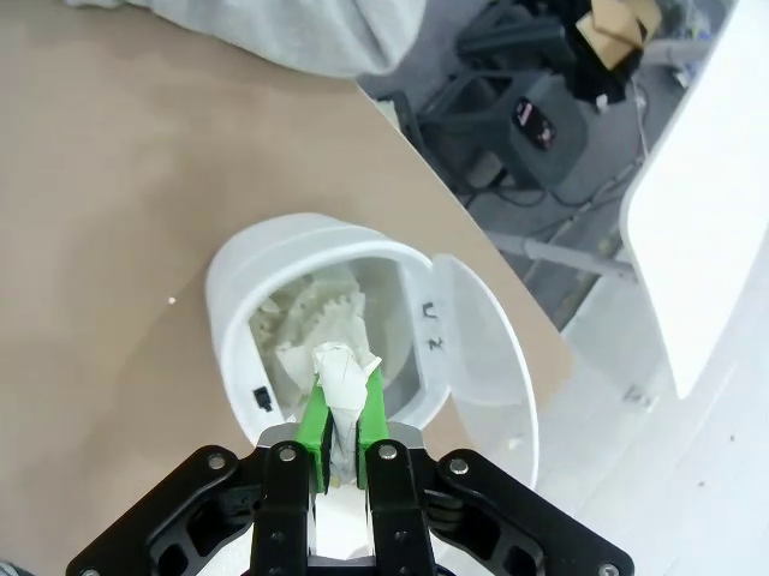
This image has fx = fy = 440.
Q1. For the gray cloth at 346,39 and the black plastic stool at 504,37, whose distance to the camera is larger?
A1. The black plastic stool is the more distant one.

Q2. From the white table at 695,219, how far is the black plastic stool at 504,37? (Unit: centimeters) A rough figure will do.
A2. About 81 centimetres apart.

